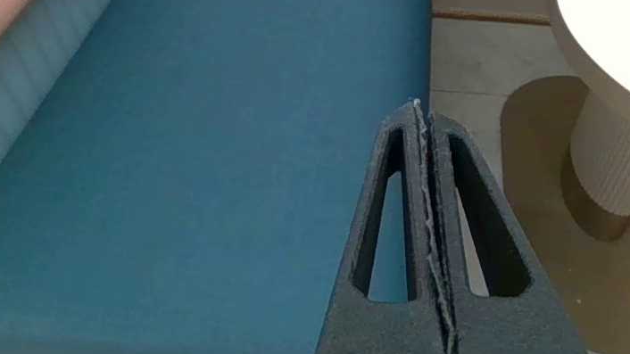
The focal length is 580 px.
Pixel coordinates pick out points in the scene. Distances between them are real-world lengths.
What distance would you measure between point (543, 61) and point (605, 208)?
2.010ft

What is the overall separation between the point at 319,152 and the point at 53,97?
39.2 cm

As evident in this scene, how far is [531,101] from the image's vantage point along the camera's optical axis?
1355 millimetres

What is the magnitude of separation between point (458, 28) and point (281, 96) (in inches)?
39.22

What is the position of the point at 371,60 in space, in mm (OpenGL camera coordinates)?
(85, 171, -836)

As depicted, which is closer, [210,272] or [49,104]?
[210,272]

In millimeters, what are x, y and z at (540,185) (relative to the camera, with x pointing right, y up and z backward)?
(484, -17, -1200)

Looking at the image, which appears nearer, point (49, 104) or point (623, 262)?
point (49, 104)

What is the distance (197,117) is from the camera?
78.4 cm

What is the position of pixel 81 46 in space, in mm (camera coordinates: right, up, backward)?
(-352, 200, -907)

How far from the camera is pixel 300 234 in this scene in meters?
0.652

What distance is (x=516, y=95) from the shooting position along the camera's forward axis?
1.372 metres

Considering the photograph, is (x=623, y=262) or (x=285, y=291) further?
(x=623, y=262)

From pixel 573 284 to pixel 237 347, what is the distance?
727 mm

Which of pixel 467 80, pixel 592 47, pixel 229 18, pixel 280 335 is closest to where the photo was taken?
pixel 592 47

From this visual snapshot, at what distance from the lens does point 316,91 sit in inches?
31.49

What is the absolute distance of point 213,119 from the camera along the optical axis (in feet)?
2.549

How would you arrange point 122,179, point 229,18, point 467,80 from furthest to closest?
point 467,80, point 229,18, point 122,179

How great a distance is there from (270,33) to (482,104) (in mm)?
721

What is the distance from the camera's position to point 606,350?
96.6 cm

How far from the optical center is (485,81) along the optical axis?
4.835 ft

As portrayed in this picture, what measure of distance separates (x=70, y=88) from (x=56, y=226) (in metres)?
0.246

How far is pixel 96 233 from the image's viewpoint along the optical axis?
0.676 m
